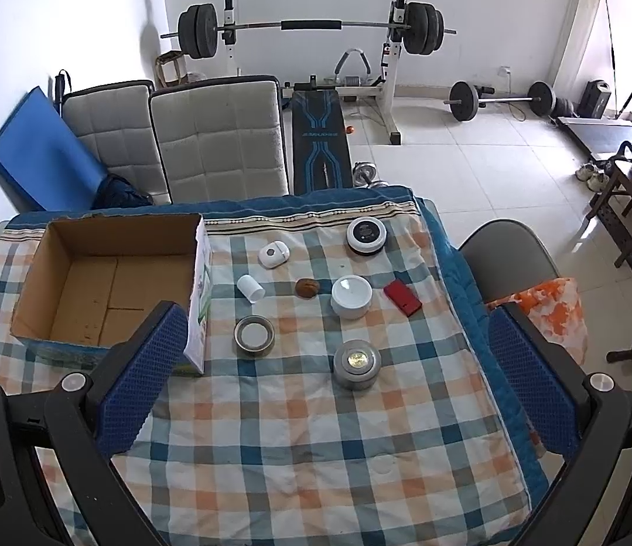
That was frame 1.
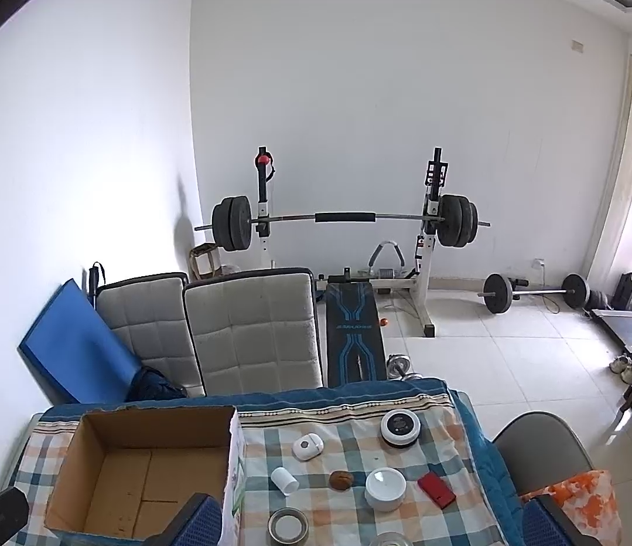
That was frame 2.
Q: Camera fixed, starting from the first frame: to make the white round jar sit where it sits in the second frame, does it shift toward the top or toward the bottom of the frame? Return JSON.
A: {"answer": "toward the bottom"}
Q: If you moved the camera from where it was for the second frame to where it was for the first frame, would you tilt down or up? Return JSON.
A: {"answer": "down"}
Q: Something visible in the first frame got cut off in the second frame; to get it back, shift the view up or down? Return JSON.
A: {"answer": "down"}
